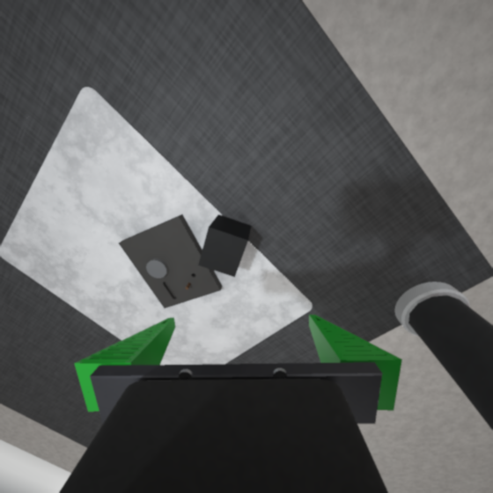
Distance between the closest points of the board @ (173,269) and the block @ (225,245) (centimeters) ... 1.1
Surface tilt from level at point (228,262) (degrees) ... 0
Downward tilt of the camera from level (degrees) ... 65
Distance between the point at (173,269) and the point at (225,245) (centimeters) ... 11.8
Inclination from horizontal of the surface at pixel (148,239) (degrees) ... 0
